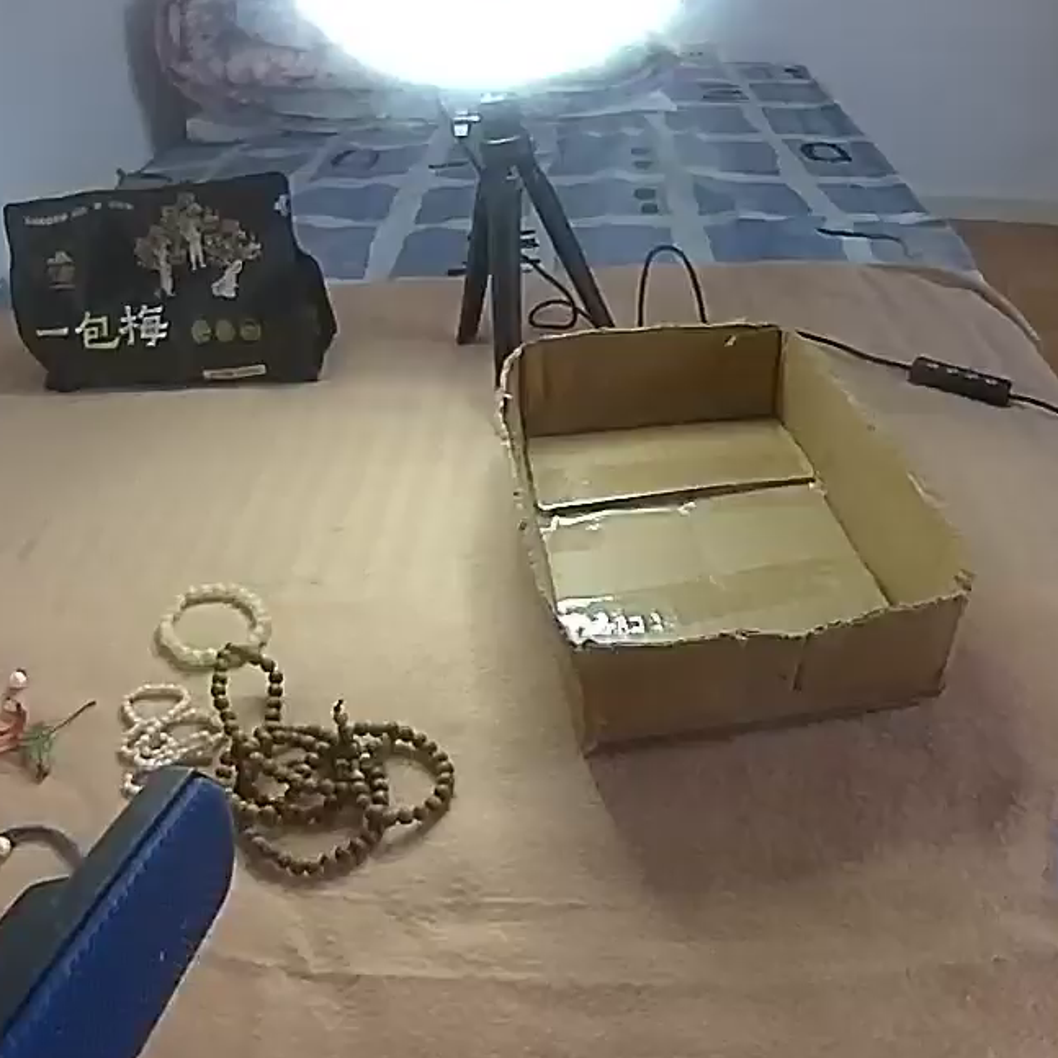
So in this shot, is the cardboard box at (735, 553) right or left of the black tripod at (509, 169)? right
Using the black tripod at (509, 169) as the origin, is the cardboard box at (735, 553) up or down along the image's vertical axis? down
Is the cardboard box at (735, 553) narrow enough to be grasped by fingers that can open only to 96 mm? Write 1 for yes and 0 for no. 0
